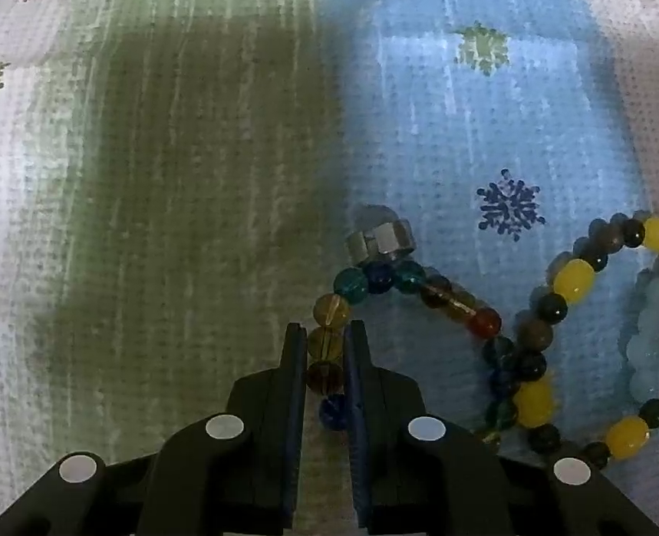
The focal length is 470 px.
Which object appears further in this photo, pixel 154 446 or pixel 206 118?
pixel 206 118

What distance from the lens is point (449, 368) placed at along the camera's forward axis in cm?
13.1

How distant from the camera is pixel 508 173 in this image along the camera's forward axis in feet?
0.466

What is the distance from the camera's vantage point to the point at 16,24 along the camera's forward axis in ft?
0.477

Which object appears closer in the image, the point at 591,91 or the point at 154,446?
the point at 154,446

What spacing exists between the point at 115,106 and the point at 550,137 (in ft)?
0.487

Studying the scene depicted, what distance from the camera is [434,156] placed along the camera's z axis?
0.143 metres

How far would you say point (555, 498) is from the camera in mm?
60

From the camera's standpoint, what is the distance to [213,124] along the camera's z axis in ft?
0.467

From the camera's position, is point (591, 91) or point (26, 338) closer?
point (26, 338)

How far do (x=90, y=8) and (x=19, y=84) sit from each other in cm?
4.2

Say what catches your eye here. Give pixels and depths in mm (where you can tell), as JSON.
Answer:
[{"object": "striped cloth", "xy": [239, 25], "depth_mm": 150}, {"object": "multicoloured bead bracelet", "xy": [439, 302]}]

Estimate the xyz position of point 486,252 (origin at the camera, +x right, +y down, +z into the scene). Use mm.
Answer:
(48, -4, 138)

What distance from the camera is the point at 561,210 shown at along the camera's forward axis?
0.459ft

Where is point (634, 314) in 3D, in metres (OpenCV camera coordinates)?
(0.102, 0.018, 0.134)

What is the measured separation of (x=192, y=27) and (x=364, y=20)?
0.204ft

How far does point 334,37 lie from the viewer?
0.492 feet
